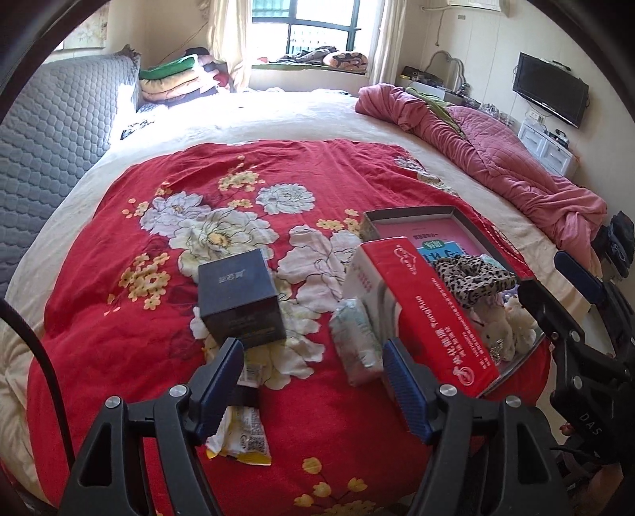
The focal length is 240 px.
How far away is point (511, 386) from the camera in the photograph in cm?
22.0

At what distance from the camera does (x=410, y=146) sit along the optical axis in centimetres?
73.8

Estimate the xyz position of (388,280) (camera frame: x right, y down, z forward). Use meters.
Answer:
(0.064, 0.002, 0.205)

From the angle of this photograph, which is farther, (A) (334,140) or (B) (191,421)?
(A) (334,140)

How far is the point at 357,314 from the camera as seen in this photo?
0.215 m

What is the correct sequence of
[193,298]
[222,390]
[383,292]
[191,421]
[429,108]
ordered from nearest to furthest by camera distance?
[191,421] → [222,390] → [383,292] → [193,298] → [429,108]

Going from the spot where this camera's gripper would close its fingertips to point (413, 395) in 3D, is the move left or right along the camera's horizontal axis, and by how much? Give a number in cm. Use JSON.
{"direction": "right", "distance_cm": 3.5}

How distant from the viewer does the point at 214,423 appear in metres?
0.071

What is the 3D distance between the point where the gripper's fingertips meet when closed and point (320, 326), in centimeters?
13.5

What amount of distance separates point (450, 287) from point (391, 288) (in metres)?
0.091

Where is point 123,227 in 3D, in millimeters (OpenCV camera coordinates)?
(-352, -93, 338)

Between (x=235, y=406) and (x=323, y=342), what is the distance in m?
0.115

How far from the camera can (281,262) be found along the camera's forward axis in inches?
12.51

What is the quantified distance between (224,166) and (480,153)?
32.57 inches

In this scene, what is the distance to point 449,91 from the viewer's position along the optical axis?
1.816 meters

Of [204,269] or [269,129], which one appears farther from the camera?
[269,129]

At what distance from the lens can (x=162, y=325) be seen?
24.2cm

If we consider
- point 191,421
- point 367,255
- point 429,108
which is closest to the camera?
point 191,421

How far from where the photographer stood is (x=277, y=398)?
8.45 inches

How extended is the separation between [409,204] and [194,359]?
45.5cm

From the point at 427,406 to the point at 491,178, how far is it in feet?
2.748

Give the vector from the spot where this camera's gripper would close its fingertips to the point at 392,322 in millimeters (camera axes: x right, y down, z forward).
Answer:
(65, 3, 63)

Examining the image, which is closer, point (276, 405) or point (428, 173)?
point (276, 405)

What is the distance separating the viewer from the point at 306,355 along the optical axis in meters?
0.245

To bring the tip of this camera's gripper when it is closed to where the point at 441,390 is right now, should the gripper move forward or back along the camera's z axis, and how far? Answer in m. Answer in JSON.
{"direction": "back", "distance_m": 0.061}

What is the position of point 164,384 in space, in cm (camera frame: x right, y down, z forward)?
(-15.7, 11.1, 20.1)

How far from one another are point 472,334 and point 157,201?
0.540 metres
